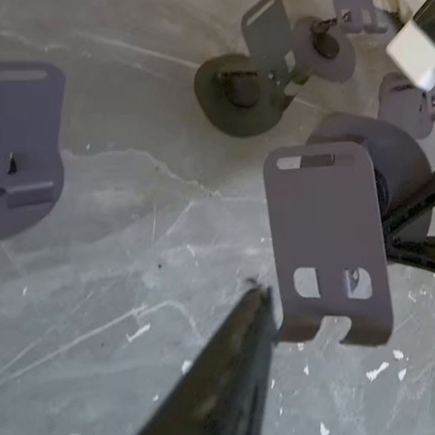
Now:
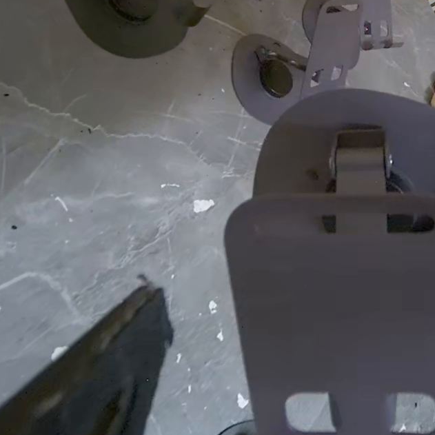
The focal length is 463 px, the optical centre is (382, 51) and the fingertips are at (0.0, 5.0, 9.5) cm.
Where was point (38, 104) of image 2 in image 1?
[177, 175]
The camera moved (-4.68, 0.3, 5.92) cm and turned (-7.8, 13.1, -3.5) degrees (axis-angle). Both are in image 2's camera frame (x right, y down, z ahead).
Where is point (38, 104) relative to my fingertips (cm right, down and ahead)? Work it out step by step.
Same point in image 1: (177, 175)
Lens distortion: small
Without the rotation = (177, 175) rotated by (7.8, -13.1, 3.5) degrees = (35, 104)
Shift in x = 35 - 38 = -3 px, too small to triangulate
Depth by eye: about 26.4 cm
Right of the camera: about -19.7 cm
Down from the camera: about 2.8 cm
Offset = (right, down, depth) - fingertips = (-19.7, 2.8, 26.4) - (0.0, 5.0, 9.5) = (-19.7, -2.2, 16.9) cm
If I closed now, would that point be between the fingertips? no
